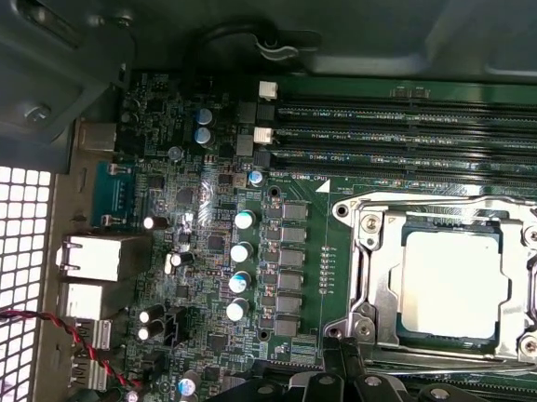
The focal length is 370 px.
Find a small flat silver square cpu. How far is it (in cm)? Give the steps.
Location: (455, 278)
Edges: (401, 280), (508, 289)
Apparent size = √((508 - 401)² + (289 - 280)²) = 107 px
Real size ≈ 4.4 cm
Depth = focal length · real size / apparent size = 370 · 4.4 / 107 = 15.2 cm
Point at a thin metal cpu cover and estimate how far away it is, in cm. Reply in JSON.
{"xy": [360, 276], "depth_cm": 16.4}
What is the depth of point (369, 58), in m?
0.16
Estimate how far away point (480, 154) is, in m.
0.16
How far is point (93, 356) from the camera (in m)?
0.15
